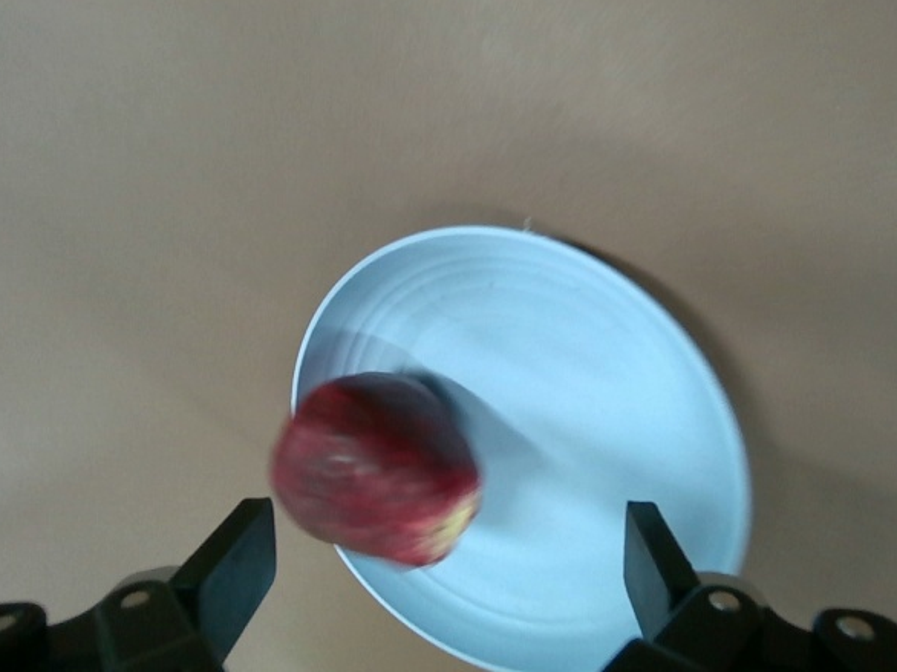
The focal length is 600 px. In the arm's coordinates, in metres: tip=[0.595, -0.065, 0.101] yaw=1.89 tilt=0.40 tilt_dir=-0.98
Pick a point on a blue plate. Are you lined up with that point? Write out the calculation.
Blue plate: pixel (605, 443)
Where the gripper would land: (545, 420)
Offset right in the image: about 0.025 m
Offset up in the image: about -0.006 m
Image right, in the arm's axes = (cos(yaw), sin(yaw)) = (cos(1.89), sin(1.89)) = (-0.314, 0.949)
Image up, in the arm's axes = (-sin(yaw), cos(yaw)) = (-0.949, -0.314)
Move = offset right * image right + offset up * image up = 0.025 * (-0.314, 0.949) + (-0.006) * (-0.949, -0.314) = (-0.002, 0.026) m
Target = tip + move = (0.595, -0.065) + (-0.002, 0.026) = (0.593, -0.039) m
Distance to move = sqrt((-0.002)^2 + 0.026^2) = 0.026 m
Lined up (within 0.02 m)? 0.026 >= 0.02, so no
